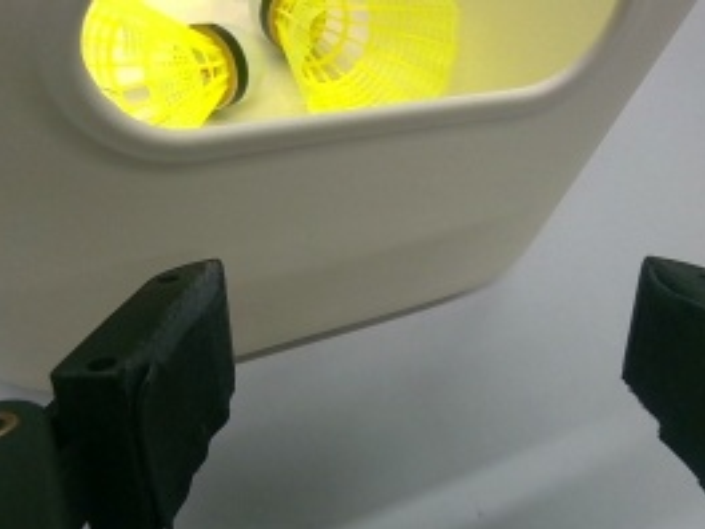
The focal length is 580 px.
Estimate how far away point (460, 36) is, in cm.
20.3
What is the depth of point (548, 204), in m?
0.159
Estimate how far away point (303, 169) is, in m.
0.101
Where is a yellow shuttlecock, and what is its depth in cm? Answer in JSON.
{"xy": [367, 46], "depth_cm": 22.2}
